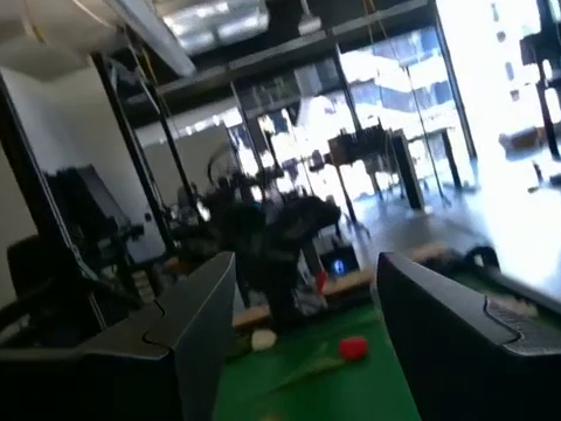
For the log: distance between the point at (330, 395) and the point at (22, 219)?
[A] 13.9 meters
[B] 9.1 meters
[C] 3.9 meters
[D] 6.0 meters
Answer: [C] 3.9 meters
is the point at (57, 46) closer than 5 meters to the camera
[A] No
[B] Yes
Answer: [B] Yes
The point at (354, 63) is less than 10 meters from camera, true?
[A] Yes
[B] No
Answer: [A] Yes
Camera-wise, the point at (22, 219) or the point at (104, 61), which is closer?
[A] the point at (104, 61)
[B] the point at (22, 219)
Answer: [A] the point at (104, 61)
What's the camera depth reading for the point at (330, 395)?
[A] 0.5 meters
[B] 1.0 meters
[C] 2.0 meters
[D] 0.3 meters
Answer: [A] 0.5 meters
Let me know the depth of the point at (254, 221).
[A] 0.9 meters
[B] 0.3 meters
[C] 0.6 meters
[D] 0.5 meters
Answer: [C] 0.6 meters
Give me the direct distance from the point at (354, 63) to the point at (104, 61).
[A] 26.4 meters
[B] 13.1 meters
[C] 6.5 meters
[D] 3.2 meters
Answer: [D] 3.2 meters
